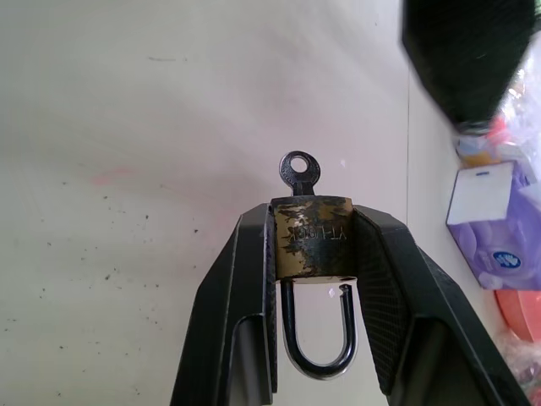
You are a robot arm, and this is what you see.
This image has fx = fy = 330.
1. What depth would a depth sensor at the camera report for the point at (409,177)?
about 32 centimetres
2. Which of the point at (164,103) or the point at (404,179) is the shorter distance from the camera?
the point at (164,103)
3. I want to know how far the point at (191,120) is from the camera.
about 16 centimetres
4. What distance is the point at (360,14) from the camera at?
about 30 centimetres
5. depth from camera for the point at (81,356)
about 12 centimetres
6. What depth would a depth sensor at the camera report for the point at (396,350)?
about 6 centimetres
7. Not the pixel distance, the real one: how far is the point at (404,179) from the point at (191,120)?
about 22 centimetres
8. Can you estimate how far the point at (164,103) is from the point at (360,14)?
about 23 centimetres
